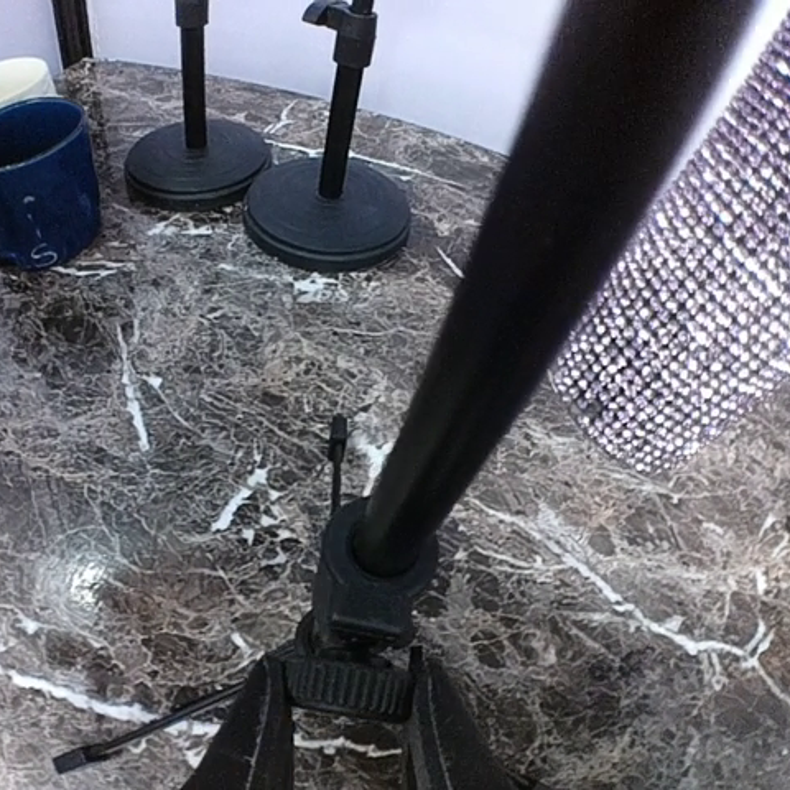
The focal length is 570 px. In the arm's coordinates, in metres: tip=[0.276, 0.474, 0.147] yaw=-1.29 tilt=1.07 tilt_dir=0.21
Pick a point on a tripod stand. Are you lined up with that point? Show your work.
Tripod stand: pixel (603, 130)
Where the gripper would land if lowered vertically: (307, 717)
Offset right in the image: about 0.006 m
Offset up in the image: about 0.019 m
Image right, in the arm's axes = (cos(yaw), sin(yaw)) = (cos(-1.29), sin(-1.29)) = (0.277, -0.961)
Image up, in the arm's axes = (-sin(yaw), cos(yaw)) = (0.961, 0.277)
Move = offset right * image right + offset up * image up = 0.006 * (0.277, -0.961) + 0.019 * (0.961, 0.277) = (0.020, -0.001) m
Goal = tip + move = (0.276, 0.474) + (0.020, -0.001) = (0.296, 0.473) m
Distance to move = sqrt(0.020^2 + (-0.001)^2) = 0.02002 m
Lined up (within 0.02 m)? 0.02002 >= 0.02, so no
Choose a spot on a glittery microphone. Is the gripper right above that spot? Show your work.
Glittery microphone: pixel (752, 259)
Where the gripper would land if lowered vertically: (307, 717)
Offset right in the image: about 0.049 m
Offset up in the image: about 0.041 m
Image right, in the arm's axes = (cos(yaw), sin(yaw)) = (cos(-1.29), sin(-1.29)) = (0.277, -0.961)
Image up, in the arm's axes = (-sin(yaw), cos(yaw)) = (0.961, 0.277)
Move = offset right * image right + offset up * image up = 0.049 * (0.277, -0.961) + 0.041 * (0.961, 0.277) = (0.053, -0.036) m
Goal = tip + move = (0.276, 0.474) + (0.053, -0.036) = (0.329, 0.438) m
Distance to move = sqrt(0.053^2 + (-0.036)^2) = 0.064 m
Lined up (within 0.02 m)? 0.064 >= 0.02, so no
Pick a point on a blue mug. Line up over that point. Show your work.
Blue mug: pixel (4, 152)
Where the gripper would land if lowered vertically: (307, 717)
Offset right in the image: about -0.221 m
Offset up in the image: about 0.296 m
Image right, in the arm's axes = (cos(yaw), sin(yaw)) = (cos(-1.29), sin(-1.29)) = (0.277, -0.961)
Image up, in the arm's axes = (-sin(yaw), cos(yaw)) = (0.961, 0.277)
Move = offset right * image right + offset up * image up = -0.221 * (0.277, -0.961) + 0.296 * (0.961, 0.277) = (0.223, 0.294) m
Goal = tip + move = (0.276, 0.474) + (0.223, 0.294) = (0.499, 0.768) m
Distance to move = sqrt(0.223^2 + 0.294^2) = 0.369 m
Lined up before the move (within 0.02 m)? 0.369 >= 0.02, so no
